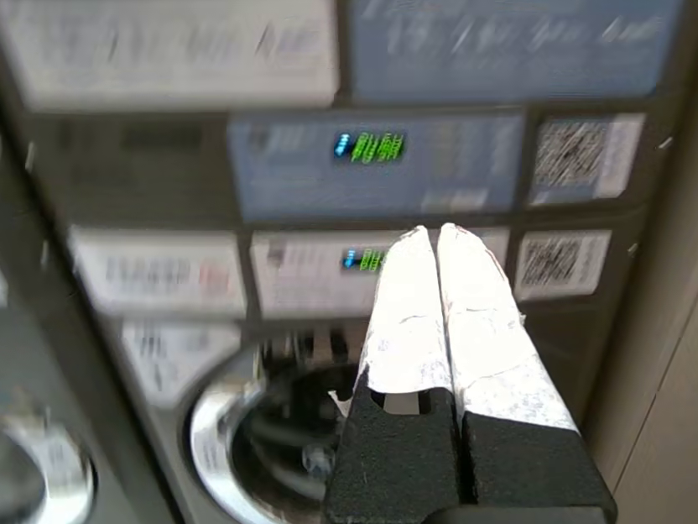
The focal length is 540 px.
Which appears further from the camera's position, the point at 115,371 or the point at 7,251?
the point at 115,371

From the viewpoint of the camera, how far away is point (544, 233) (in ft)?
1.94

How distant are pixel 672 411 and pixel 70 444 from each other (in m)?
0.89

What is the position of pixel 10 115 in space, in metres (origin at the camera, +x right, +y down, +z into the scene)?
(-0.330, -0.143, 0.561)

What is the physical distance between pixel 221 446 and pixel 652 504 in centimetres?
70.9

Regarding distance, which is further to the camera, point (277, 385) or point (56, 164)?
point (277, 385)

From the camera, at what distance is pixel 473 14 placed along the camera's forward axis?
0.46 metres

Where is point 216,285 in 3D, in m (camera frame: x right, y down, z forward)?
(-0.148, 0.026, 0.634)

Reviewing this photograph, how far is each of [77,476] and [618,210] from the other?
2.898ft

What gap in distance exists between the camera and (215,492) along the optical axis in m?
0.89

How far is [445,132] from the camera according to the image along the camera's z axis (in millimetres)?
517

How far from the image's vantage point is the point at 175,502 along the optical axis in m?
1.02

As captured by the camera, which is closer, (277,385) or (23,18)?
(23,18)

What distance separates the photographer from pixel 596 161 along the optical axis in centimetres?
54.1

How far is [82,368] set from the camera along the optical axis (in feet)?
2.58

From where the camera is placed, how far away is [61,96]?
518mm

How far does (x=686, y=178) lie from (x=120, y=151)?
0.60 meters

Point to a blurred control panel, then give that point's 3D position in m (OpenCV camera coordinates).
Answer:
[375, 162], at (0.027, -0.097, 0.535)
